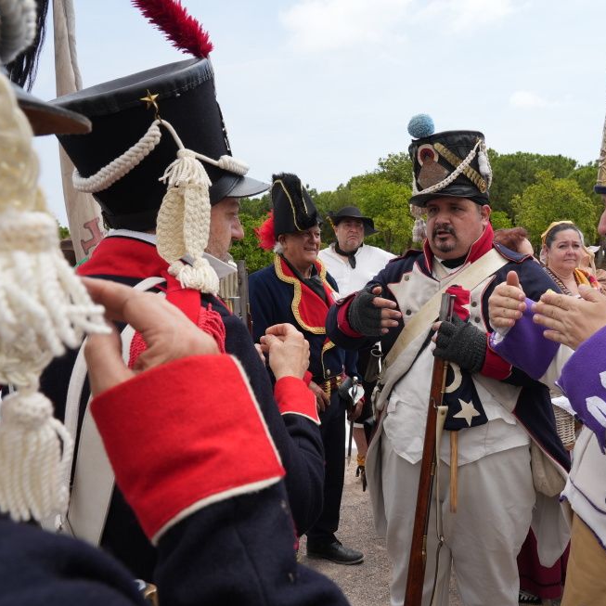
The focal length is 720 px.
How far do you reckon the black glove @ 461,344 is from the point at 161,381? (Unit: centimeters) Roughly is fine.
102 cm
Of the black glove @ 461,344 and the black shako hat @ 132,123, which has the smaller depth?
The black shako hat
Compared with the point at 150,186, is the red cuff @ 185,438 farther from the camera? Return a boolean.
False
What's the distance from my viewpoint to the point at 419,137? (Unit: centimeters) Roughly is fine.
192 cm
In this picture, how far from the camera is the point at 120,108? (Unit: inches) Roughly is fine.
39 in
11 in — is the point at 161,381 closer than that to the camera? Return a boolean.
False
